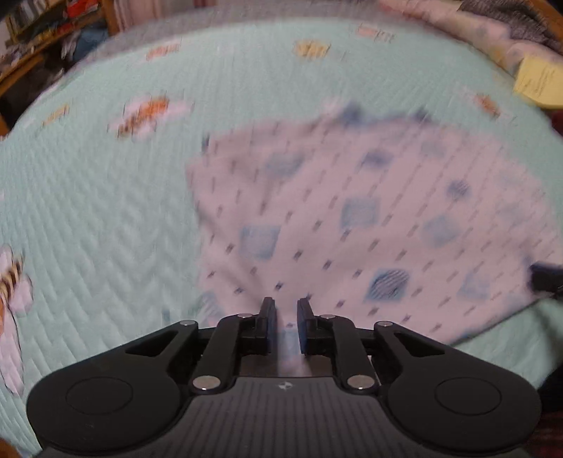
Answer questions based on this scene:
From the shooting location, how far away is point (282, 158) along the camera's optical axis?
22.3 cm

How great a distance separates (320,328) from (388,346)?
3.5cm

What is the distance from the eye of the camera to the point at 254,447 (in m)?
0.039

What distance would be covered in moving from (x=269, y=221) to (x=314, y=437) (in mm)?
160

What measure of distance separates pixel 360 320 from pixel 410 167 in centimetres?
15.3

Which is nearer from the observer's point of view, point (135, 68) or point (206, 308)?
point (206, 308)

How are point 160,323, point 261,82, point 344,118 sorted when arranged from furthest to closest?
point 261,82
point 344,118
point 160,323

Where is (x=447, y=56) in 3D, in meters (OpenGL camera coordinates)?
(0.439, 0.506, -0.471)

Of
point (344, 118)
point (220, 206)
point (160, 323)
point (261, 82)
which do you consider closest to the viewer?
point (160, 323)

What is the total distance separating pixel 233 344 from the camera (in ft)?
0.263

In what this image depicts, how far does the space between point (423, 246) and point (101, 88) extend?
2.102ft

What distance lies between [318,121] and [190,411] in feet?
0.874

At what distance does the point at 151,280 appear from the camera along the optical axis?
6.80 inches

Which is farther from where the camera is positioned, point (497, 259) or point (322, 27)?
point (322, 27)

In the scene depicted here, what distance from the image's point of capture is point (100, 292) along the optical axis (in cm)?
16.6

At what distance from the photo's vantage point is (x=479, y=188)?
211 mm

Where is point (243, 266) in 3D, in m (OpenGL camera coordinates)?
(-0.028, -0.015, -0.175)

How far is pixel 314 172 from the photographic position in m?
0.215

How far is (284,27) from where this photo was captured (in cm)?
52.4

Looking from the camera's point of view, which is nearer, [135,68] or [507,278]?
[507,278]

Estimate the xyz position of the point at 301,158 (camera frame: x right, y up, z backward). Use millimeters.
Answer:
(14, 74, -223)

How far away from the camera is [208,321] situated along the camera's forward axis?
6.23 inches

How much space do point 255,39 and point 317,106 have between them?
356 mm
